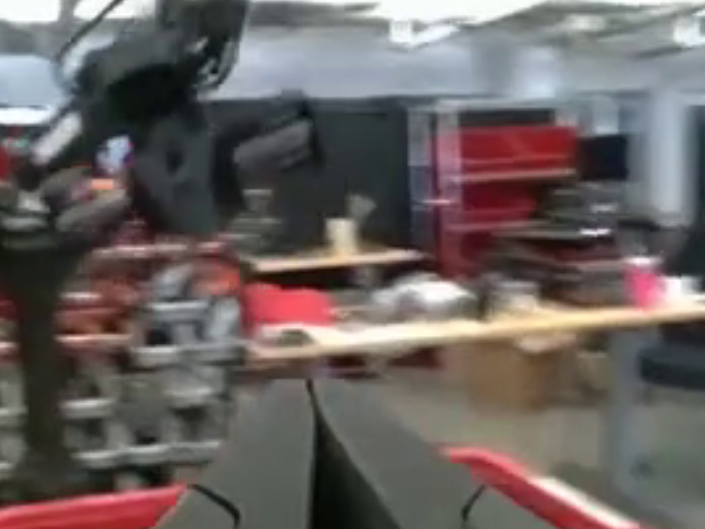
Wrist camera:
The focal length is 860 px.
For this image, determine the depth of point [211, 353]. (Unit: feet)
Answer:
Its depth is about 8 feet.
For this image, determine the depth of point [235, 256]. (Unit: feet)
Answer:
Its depth is about 9 feet.
For this image, determine the depth of point [96, 453]. (Unit: feet)
Answer:
Its depth is about 8 feet.
For this image, determine the depth of point [143, 375]. (Unit: feet)
Answer:
Its depth is about 8 feet.
